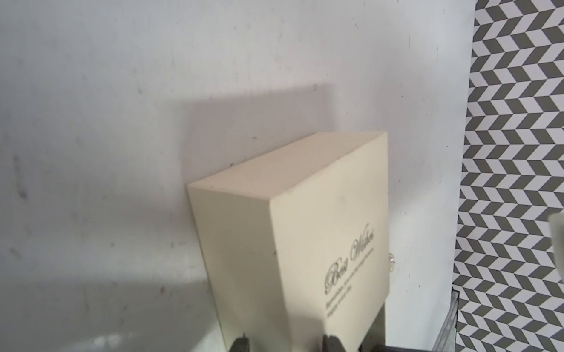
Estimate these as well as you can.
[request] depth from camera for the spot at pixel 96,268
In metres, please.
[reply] 0.069 metres
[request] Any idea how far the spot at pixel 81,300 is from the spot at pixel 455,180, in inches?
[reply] 22.4 inches
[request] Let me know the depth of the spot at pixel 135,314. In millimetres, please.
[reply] 79 millimetres
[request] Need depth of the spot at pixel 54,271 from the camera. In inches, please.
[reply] 2.4 inches
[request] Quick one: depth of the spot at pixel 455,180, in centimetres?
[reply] 51.8 centimetres
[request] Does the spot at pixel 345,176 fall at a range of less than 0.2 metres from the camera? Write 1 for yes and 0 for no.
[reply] 1
